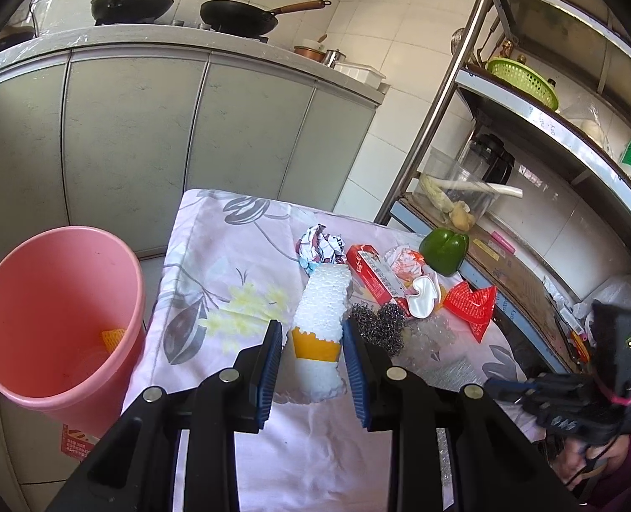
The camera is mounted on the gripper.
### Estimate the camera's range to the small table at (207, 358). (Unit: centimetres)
about 19.0 cm

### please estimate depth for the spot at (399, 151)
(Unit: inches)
about 39.4 in

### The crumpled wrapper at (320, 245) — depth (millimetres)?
about 308 mm

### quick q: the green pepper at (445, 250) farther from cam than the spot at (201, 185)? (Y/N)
N

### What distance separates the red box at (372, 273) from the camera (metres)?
about 0.343 m

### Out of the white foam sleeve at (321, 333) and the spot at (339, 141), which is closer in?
the white foam sleeve at (321, 333)

